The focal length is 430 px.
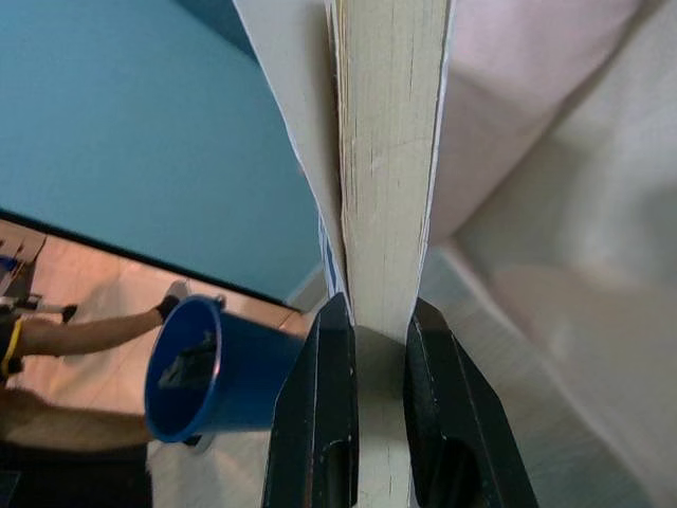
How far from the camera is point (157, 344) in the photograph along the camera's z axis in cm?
97.4

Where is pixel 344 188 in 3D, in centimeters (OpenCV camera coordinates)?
(0.1, -1.1, 7.5)

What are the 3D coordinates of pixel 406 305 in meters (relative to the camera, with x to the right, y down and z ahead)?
(0.014, 0.011, 0.083)

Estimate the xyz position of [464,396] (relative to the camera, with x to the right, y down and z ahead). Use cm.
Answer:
(2.1, 2.5, 7.0)

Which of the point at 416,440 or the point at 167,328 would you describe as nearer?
the point at 416,440

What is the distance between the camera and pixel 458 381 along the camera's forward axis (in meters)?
0.073

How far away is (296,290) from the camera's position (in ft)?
3.758

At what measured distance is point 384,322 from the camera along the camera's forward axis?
84mm

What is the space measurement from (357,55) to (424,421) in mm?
61

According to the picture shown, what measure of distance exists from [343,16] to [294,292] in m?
1.100

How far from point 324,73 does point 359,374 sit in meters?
0.059

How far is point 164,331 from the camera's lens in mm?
984

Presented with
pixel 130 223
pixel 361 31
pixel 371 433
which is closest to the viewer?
pixel 361 31

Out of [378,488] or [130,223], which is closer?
[378,488]

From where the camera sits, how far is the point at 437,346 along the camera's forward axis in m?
0.079

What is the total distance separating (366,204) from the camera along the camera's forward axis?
0.074 meters

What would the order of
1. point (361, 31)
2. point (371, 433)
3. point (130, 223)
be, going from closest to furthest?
point (361, 31) → point (371, 433) → point (130, 223)

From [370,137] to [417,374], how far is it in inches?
1.71

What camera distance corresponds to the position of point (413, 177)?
7.3 cm

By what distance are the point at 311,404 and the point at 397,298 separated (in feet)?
0.084

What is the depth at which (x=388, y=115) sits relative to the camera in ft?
0.230

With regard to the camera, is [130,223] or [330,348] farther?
[130,223]
